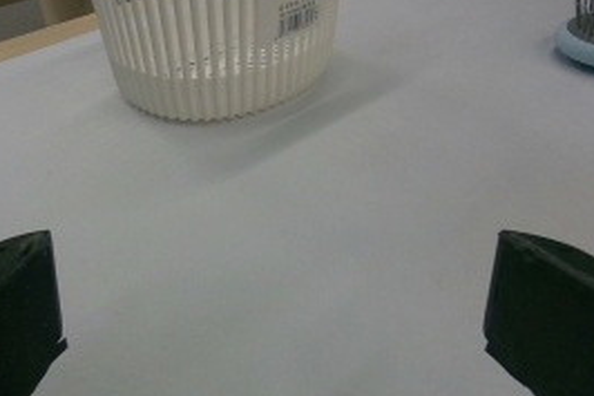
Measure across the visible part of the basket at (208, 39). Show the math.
Physical size ≈ 14.2 cm
Edge pixels: (101, 34), (333, 34)
Size in pixels = 333 - 101 = 232 px
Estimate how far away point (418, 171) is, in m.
0.26
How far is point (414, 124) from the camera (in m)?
0.29
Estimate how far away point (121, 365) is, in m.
0.18
